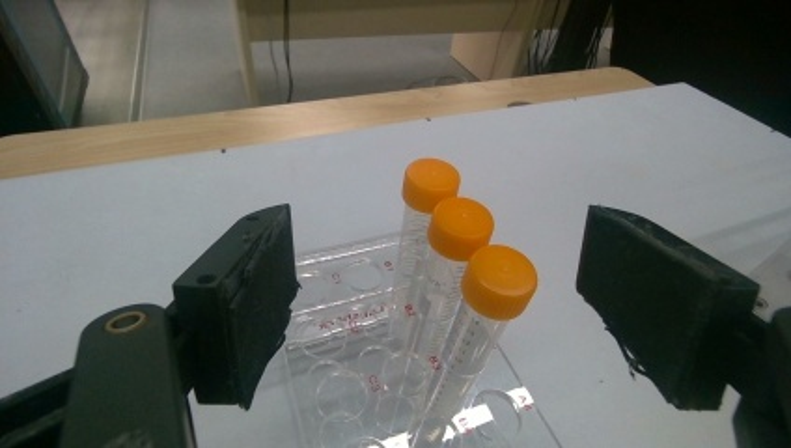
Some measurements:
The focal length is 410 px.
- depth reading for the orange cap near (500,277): 5 inches
